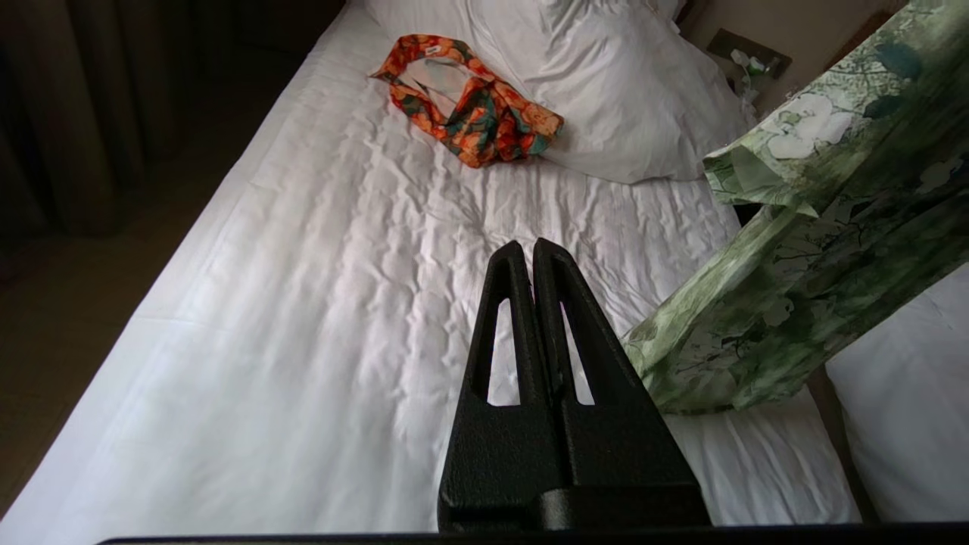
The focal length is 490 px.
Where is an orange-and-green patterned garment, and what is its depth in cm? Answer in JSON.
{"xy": [473, 101], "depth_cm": 104.8}
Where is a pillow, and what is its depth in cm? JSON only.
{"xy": [606, 83], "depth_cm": 110.2}
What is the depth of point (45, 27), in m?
0.785
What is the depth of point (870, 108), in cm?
27.2
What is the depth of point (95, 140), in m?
1.014
